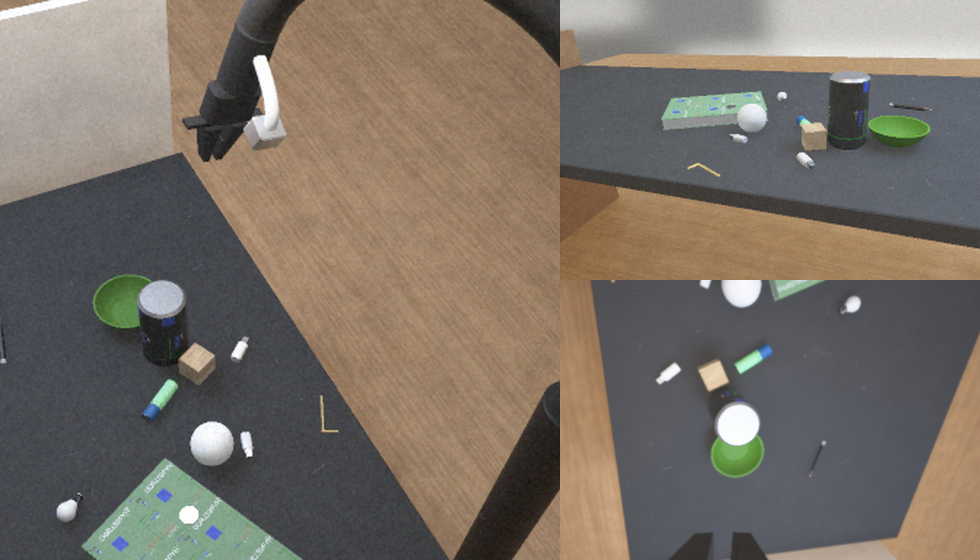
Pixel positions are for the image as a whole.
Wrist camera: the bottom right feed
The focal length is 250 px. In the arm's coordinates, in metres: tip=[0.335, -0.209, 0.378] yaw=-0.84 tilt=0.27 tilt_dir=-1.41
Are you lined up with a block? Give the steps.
Block: at (713, 375)
Going straight down, the gripper lands at: (691, 389)
Gap right in the picture ≈ 0.036 m
Gap up in the picture ≈ 0.028 m
Picture right, in the arm's axes = (cos(yaw), sin(yaw)) = (cos(-0.84), sin(-0.84)) = (0.667, -0.745)
Picture up, in the arm's axes = (-sin(yaw), cos(yaw)) = (0.745, 0.667)
Move = gap right × picture right + gap up × picture up = 0.036 × (0.667, -0.745) + 0.028 × (0.745, 0.667) = (0.045, -0.008) m
Target = tip + move = (0.335, -0.209) + (0.045, -0.008) = (0.380, -0.217) m
Distance to move = √(0.045² + (-0.008)²) = 0.046 m
Lined up (within 0.02 m)? 0.046 ≥ 0.02, so no
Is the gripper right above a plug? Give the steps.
Plug: at (669, 373)
Going straight down, the gripper lands at: (691, 389)
Gap right in the picture ≈ -0.033 m
Gap up in the picture ≈ 0.029 m
Picture right, in the arm's axes = (cos(yaw), sin(yaw)) = (cos(-0.84), sin(-0.84)) = (0.667, -0.745)
Picture up, in the arm's axes = (-sin(yaw), cos(yaw)) = (0.745, 0.667)
Move = gap right × picture right + gap up × picture up = -0.033 × (0.667, -0.745) + 0.029 × (0.745, 0.667) = (0.000, 0.044) m
Target = tip + move = (0.335, -0.209) + (0.000, 0.044) = (0.335, -0.165) m
Distance to move = √(0.000² + 0.044²) = 0.044 m
Lined up (within 0.02 m)? 0.044 ≥ 0.02, so no
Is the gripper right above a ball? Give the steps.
Ball: at (741, 283)
Going straight down, the gripper lands at: (691, 389)
Gap right in the picture ≈ 0.077 m
Gap up in the picture ≈ 0.150 m
Picture right, in the arm's axes = (cos(yaw), sin(yaw)) = (cos(-0.84), sin(-0.84)) = (0.667, -0.745)
Picture up, in the arm's axes = (-sin(yaw), cos(yaw)) = (0.745, 0.667)
Move = gap right × picture right + gap up × picture up = 0.077 × (0.667, -0.745) + 0.150 × (0.745, 0.667) = (0.163, 0.043) m
Target = tip + move = (0.335, -0.209) + (0.163, 0.043) = (0.498, -0.166) m
Distance to move = √(0.163² + 0.043²) = 0.169 m
Lined up (within 0.02 m)? 0.169 ≥ 0.02, so no
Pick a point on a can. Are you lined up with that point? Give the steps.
Can: at (733, 416)
Going straight down, the gripper lands at: (691, 389)
Gap right in the picture ≈ 0.051 m
Gap up in the picture ≈ -0.016 m
Picture right, in the arm's axes = (cos(yaw), sin(yaw)) = (cos(-0.84), sin(-0.84)) = (0.667, -0.745)
Picture up, in the arm's axes = (-sin(yaw), cos(yaw)) = (0.745, 0.667)
Move = gap right × picture right + gap up × picture up = 0.051 × (0.667, -0.745) + (-0.016) × (0.745, 0.667) = (0.022, -0.049) m
Target = tip + move = (0.335, -0.209) + (0.022, -0.049) = (0.357, -0.258) m
Distance to move = √(0.022² + (-0.049)²) = 0.054 m
Lined up (within 0.02 m)? 0.054 ≥ 0.02, so no
